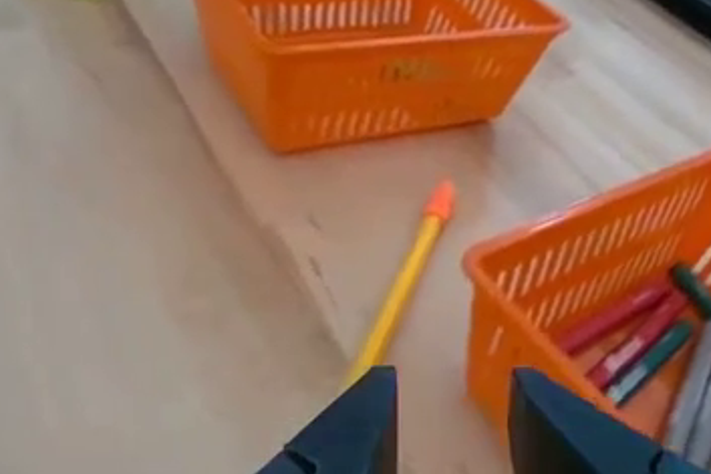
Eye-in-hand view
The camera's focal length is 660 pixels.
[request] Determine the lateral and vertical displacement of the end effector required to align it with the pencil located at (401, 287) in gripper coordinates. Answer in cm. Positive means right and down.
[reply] [-1.0, 2.9]
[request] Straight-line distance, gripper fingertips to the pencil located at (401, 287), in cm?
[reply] 12.9
